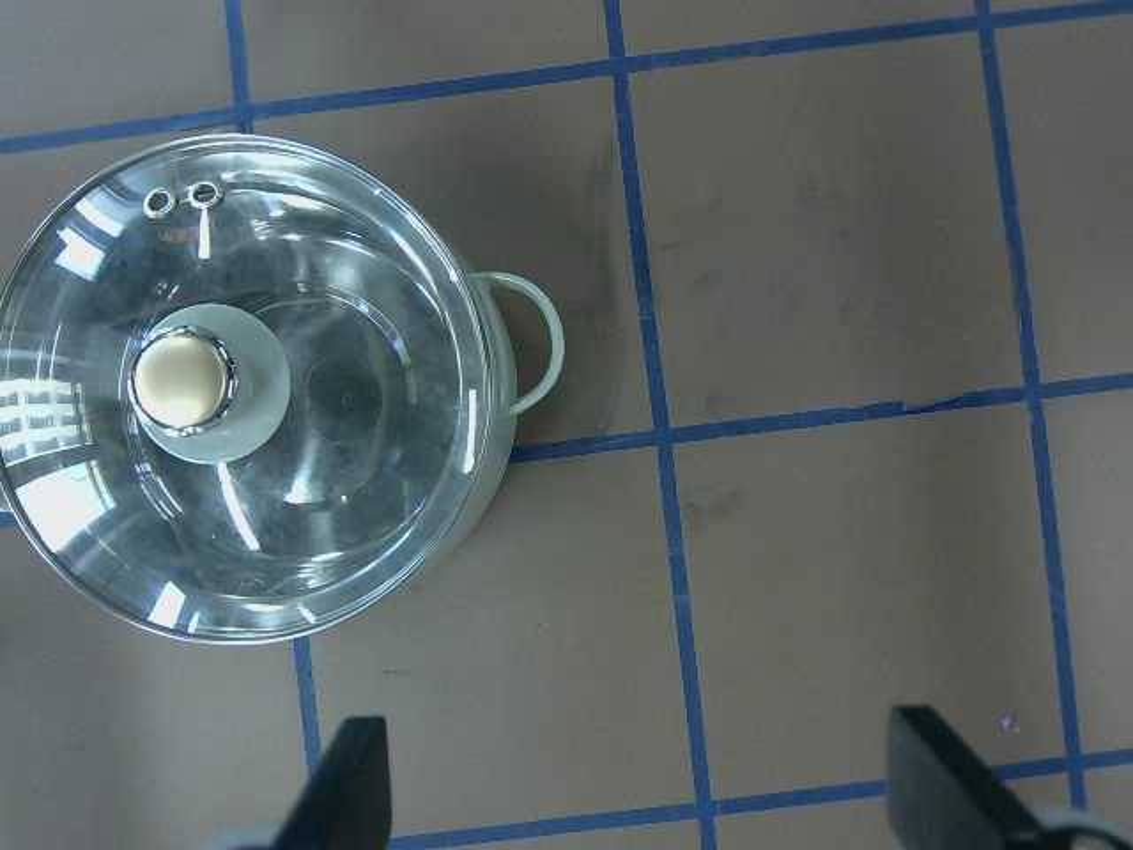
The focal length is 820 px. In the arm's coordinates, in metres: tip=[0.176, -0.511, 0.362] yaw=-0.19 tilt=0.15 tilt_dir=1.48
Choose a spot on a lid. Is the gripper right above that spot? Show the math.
Lid: pixel (245, 376)
Going straight down, the gripper lands at: (601, 546)
Offset right in the image ~ -0.151 m
Offset up in the image ~ 0.091 m
Image right, in the arm's axes = (cos(yaw), sin(yaw)) = (cos(-0.19), sin(-0.19)) = (0.982, -0.189)
Image up, in the arm's axes = (-sin(yaw), cos(yaw)) = (0.189, 0.982)
Move = offset right * image right + offset up * image up = -0.151 * (0.982, -0.189) + 0.091 * (0.189, 0.982) = (-0.131, 0.118) m
New position = tip + move = (0.176, -0.511) + (-0.131, 0.118) = (0.045, -0.393) m
Length of the move = sqrt((-0.131)**2 + 0.118**2) = 0.176 m
Lined up (within 0.02 m)? 0.176 >= 0.02, so no
